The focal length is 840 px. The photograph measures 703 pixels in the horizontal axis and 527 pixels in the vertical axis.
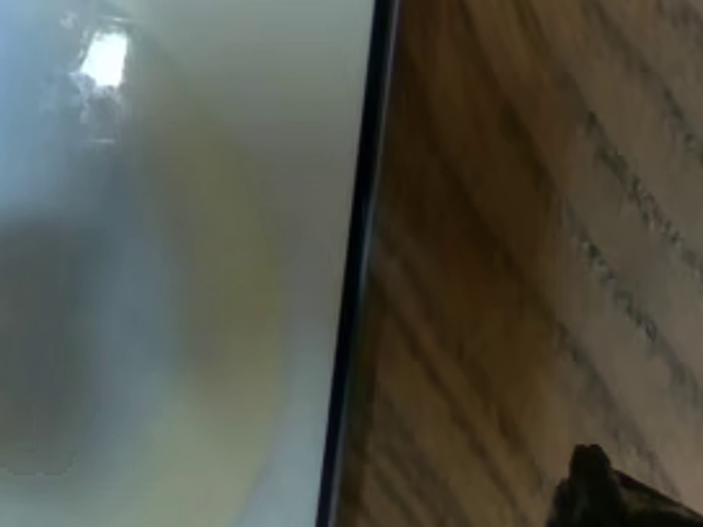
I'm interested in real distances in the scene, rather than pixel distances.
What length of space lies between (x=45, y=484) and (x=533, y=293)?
0.207 ft

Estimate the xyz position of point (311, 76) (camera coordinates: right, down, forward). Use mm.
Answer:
(-4, -19, 86)

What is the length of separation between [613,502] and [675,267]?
0.030 meters

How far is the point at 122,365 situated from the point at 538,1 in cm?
6.1

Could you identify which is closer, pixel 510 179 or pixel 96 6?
pixel 96 6

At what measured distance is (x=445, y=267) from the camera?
0.346ft

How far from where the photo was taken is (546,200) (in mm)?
105

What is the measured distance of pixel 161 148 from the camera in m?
0.086

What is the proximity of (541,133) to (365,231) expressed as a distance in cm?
2.4

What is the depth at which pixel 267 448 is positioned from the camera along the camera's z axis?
100 millimetres

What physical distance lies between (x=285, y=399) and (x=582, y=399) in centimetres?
3.9

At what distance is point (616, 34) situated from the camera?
0.099 metres

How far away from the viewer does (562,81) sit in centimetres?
10.0

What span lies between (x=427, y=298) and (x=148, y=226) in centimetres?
3.6

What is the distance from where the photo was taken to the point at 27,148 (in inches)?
3.30

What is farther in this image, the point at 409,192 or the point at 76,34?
the point at 409,192

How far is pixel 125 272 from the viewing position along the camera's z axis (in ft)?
0.297

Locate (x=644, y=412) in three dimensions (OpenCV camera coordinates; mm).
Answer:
(35, 18, 116)

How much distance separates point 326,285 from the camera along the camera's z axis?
9.4cm

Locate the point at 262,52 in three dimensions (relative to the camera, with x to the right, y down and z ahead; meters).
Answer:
(-0.009, -0.021, 0.085)
